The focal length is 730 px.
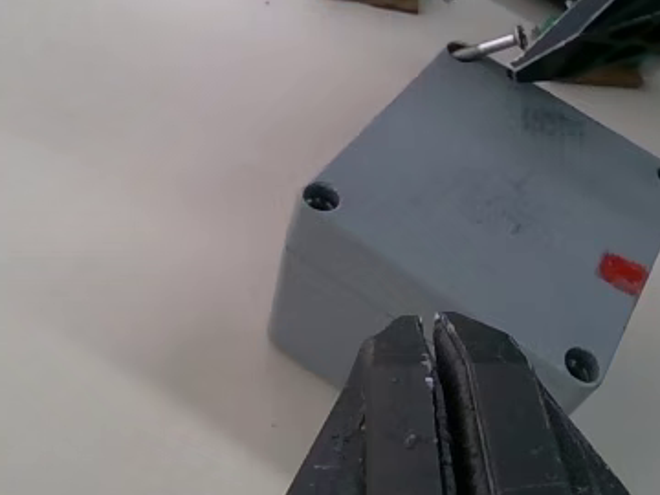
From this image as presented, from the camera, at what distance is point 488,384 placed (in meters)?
0.07

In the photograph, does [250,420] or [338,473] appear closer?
[338,473]

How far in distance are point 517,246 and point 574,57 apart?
61 mm

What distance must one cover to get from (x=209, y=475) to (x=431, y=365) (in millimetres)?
95

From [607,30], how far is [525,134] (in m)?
0.04

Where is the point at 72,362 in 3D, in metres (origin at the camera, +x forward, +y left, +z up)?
(0.166, 0.059, -0.026)

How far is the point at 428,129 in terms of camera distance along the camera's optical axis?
0.532 ft

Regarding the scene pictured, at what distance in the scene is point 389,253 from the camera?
5.40 inches

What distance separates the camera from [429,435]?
6.7cm

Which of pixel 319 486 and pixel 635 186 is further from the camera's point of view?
pixel 635 186

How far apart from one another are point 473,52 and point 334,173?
0.181 feet

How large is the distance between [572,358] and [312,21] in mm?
170

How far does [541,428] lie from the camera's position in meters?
0.07

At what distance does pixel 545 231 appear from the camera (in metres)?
0.15

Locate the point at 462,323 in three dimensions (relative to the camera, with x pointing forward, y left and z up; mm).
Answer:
(85, -16, -9)

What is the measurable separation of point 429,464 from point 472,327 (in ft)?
0.08

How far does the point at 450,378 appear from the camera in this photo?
0.08 m

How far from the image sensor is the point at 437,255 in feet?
0.46

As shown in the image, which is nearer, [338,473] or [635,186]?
[338,473]

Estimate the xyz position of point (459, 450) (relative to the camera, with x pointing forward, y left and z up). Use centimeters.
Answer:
(6.7, -1.2, -1.9)

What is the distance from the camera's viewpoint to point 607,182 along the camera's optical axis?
16.4 cm
